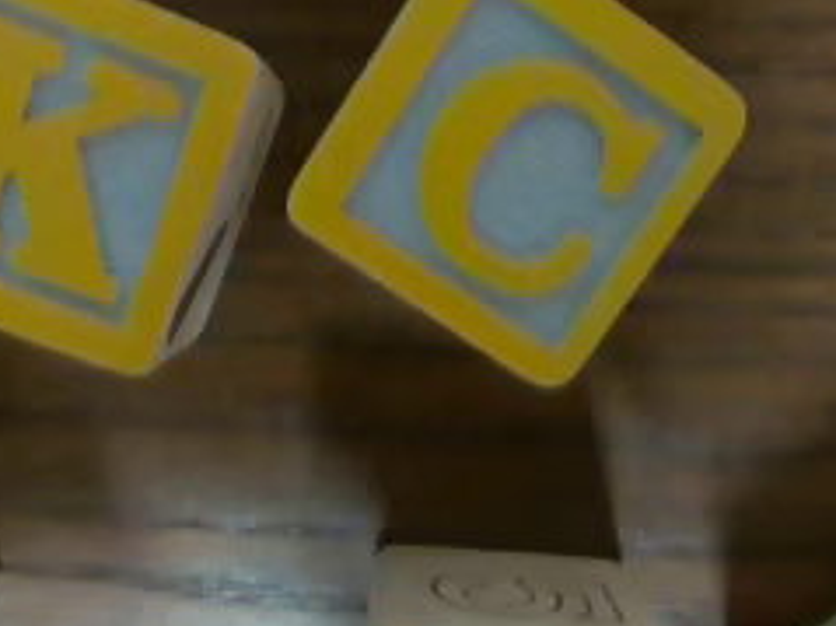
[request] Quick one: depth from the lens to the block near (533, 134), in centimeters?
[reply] 9.5 centimeters.
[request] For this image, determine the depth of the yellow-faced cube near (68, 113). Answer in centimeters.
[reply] 9.5 centimeters.
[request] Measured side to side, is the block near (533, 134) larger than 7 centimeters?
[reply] No.
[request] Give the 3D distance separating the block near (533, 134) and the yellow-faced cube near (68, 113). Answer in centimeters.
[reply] 3.9 centimeters.
